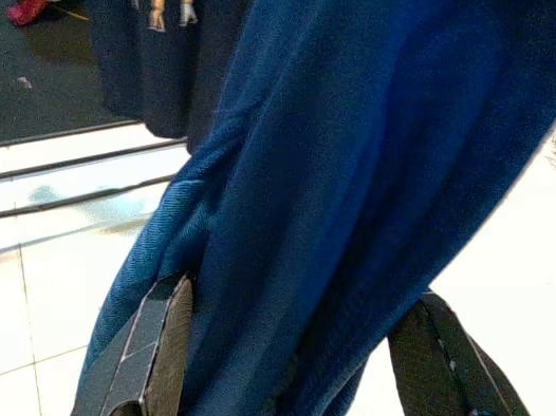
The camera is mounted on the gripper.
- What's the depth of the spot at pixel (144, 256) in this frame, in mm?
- Roughly 102 mm from the viewpoint.
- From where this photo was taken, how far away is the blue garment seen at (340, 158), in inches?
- The blue garment seen at (340, 158) sits about 3.3 in away.
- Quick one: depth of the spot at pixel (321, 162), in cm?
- Looks like 8.7 cm.
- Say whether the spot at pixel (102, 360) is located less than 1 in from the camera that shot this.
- no
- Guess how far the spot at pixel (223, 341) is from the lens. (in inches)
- It's about 4.1 in away.
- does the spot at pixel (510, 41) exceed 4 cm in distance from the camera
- yes
